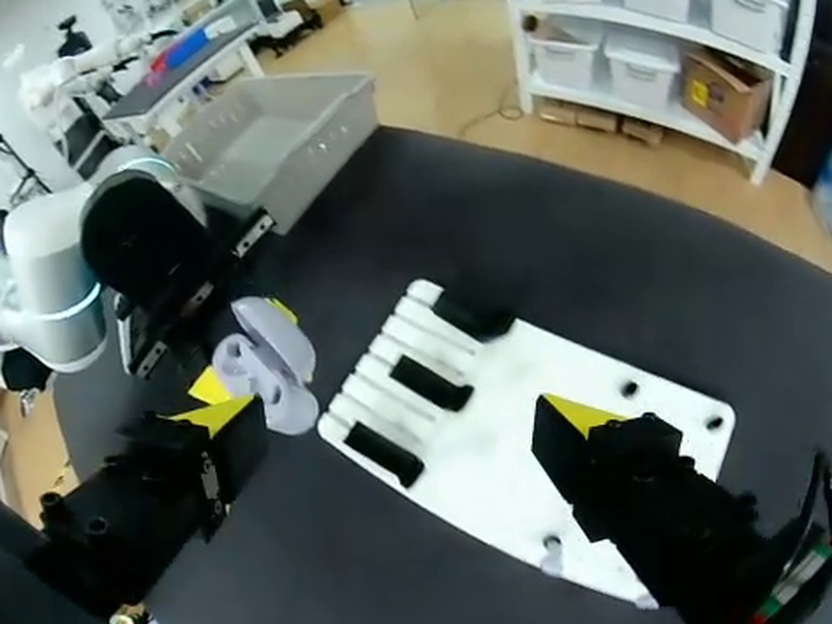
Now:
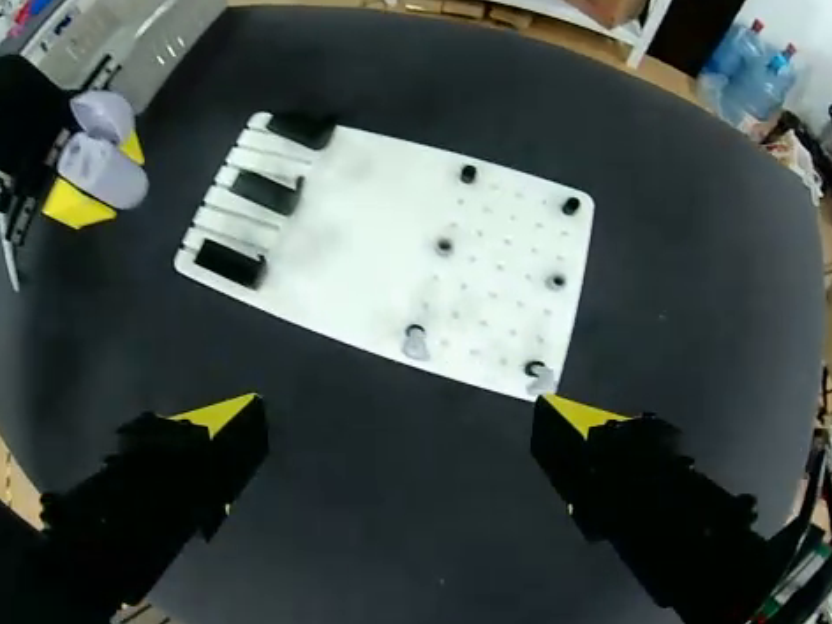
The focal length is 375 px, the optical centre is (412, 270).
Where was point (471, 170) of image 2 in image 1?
[633, 386]
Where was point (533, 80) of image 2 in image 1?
[695, 267]
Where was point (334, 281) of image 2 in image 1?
[484, 484]
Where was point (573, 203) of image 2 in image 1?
[717, 421]
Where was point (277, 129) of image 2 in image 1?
[443, 313]
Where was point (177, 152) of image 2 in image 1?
[326, 292]
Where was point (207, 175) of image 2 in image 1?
[359, 337]
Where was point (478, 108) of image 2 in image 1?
[643, 304]
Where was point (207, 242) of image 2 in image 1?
[359, 425]
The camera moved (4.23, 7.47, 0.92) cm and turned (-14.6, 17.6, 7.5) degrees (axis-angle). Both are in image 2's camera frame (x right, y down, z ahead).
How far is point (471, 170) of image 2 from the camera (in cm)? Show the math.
Match in image 1: (633, 386)
Lens distortion: too large to triangulate
Depth: about 25.7 cm
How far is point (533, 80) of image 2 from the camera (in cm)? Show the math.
Match in image 1: (695, 267)
Lens distortion: too large to triangulate
Depth: about 30.5 cm
